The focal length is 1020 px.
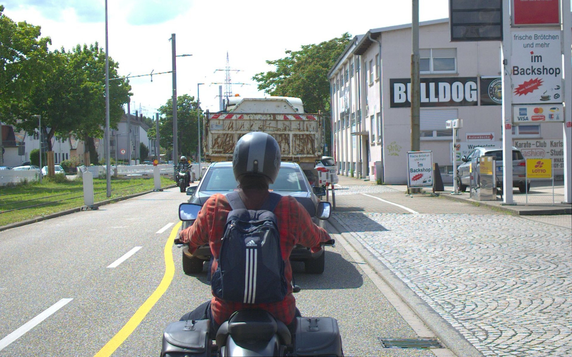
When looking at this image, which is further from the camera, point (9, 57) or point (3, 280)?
point (9, 57)

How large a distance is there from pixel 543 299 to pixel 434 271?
10.1 feet

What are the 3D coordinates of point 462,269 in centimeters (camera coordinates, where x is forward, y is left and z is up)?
(1344, -235, -123)

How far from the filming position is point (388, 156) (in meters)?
52.1

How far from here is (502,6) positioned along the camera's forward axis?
25.5m

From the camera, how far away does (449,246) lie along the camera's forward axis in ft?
54.3

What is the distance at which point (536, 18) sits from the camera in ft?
83.4

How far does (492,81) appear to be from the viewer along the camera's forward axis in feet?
162

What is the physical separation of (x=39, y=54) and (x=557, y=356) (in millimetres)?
53002

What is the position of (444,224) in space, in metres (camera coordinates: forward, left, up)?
(21.47, -3.36, -1.04)

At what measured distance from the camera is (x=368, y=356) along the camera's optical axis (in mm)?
8016

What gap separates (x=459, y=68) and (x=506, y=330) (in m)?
42.0

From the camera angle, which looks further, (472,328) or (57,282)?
(57,282)

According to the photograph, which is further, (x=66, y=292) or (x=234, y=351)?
(x=66, y=292)

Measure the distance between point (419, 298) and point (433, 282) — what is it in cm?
115

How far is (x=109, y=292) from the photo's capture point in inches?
453

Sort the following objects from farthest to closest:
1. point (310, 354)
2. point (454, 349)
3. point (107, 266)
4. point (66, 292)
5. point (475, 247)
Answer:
point (475, 247) > point (107, 266) > point (66, 292) > point (454, 349) > point (310, 354)

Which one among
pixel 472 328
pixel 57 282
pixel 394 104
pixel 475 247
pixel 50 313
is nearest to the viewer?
pixel 472 328

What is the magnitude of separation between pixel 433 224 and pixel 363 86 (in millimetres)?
45744

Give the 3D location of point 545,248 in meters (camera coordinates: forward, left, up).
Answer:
(15.58, -3.99, -1.12)

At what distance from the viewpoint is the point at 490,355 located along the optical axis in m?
7.91

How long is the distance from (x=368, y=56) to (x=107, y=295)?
49188 millimetres

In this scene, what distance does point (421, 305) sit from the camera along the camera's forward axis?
10.5 m
